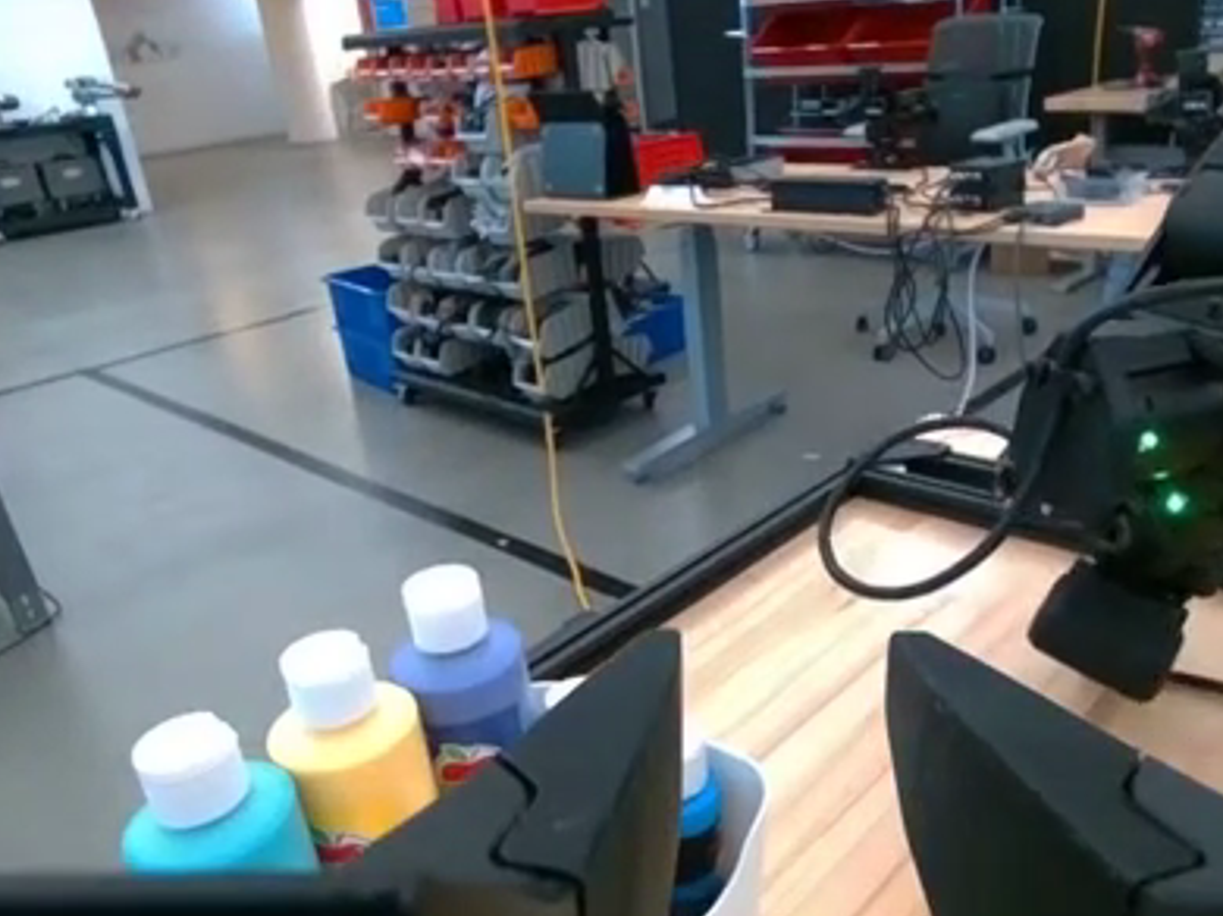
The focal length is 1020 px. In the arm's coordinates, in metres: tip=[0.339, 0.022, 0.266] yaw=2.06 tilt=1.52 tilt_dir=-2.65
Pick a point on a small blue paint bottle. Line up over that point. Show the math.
Small blue paint bottle: at (221, 823)
Where the gripper would land: below the image
Gap right in the image ~ -0.153 m
Gap up in the image ~ 0.140 m
Image right, in the arm's axes = (cos(yaw), sin(yaw)) = (cos(2.06), sin(2.06)) = (-0.470, 0.883)
Image up, in the arm's axes = (-sin(yaw), cos(yaw)) = (-0.883, -0.470)
Move = gap right * image right + gap up * image up = -0.153 * (-0.470, 0.883) + 0.140 * (-0.883, -0.470) = (-0.052, -0.201) m
Target = tip + move = (0.339, 0.022) + (-0.052, -0.201) = (0.287, -0.179) m
Distance to move = sqrt((-0.052)**2 + (-0.201)**2) = 0.208 m
Lined up to begin with (within 0.02 m)? 0.208 >= 0.02, so no
